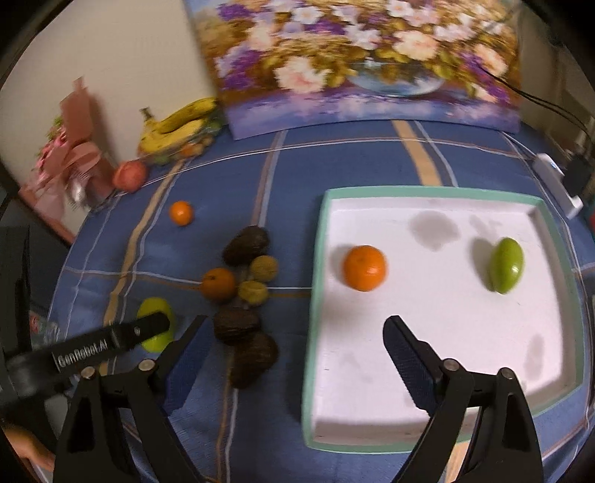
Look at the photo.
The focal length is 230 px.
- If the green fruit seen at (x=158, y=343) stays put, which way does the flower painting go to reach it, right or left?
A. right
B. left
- B
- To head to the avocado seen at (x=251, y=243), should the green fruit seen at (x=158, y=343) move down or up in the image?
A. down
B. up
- B
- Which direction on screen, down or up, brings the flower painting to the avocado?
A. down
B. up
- A
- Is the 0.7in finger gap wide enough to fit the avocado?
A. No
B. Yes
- A
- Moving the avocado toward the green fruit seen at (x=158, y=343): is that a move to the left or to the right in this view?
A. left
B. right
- A
